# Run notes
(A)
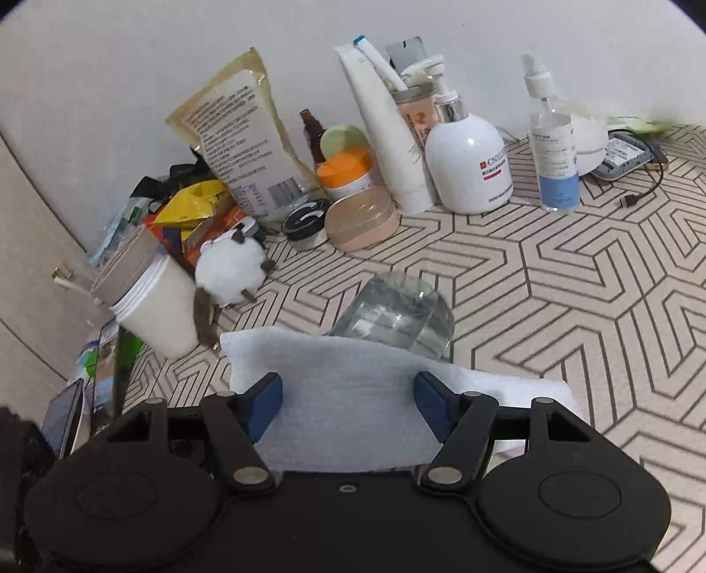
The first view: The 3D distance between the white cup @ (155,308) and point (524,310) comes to 31.8 centimetres.
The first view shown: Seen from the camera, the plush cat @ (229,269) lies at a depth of 31.5 centimetres.
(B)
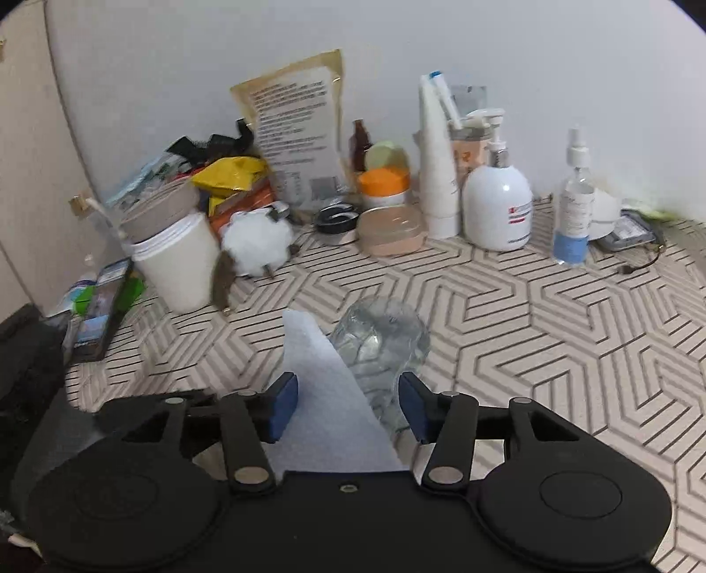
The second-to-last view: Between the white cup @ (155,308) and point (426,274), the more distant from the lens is the white cup @ (155,308).
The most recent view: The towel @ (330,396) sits 13.1 centimetres from the camera.
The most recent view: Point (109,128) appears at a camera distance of 59.8 centimetres.
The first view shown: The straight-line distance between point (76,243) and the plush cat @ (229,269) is 89.4 centimetres.
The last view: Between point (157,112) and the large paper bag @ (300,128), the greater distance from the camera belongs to point (157,112).
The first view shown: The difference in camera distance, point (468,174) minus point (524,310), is 5.1 centimetres.
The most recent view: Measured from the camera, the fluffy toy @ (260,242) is 33.3 centimetres away.
